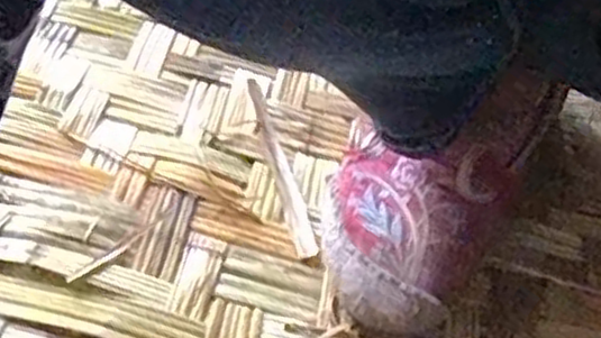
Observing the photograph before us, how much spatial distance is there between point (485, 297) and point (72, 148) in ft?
0.822

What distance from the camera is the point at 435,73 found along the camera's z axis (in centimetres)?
40.1

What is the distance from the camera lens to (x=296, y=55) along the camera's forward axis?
0.369 metres

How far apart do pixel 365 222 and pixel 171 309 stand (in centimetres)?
11.3

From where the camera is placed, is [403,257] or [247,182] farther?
[247,182]

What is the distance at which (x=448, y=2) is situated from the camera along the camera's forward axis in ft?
1.272

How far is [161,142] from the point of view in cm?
49.3

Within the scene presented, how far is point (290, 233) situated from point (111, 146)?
4.64 inches

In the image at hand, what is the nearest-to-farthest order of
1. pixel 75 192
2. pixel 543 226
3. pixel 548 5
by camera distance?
pixel 548 5 → pixel 75 192 → pixel 543 226

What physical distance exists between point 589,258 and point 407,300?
0.452 feet

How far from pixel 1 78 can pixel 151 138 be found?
0.177m

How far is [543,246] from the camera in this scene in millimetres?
492

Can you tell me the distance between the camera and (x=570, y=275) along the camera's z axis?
0.479 meters

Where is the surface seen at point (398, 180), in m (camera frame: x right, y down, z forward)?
(0.054, 0.006, 0.455)

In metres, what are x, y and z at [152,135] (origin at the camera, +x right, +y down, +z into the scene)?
(-0.090, -0.020, 0.495)

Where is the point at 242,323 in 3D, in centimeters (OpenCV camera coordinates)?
(-3.0, 8.0, 42.3)

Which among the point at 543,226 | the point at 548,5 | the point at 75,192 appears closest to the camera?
the point at 548,5

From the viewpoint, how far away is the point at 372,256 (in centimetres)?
43.1

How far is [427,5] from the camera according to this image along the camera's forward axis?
386 mm

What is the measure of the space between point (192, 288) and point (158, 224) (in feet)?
0.143

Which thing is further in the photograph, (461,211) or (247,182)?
(247,182)

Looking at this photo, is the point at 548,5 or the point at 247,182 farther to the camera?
the point at 247,182

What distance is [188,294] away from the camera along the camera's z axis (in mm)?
428
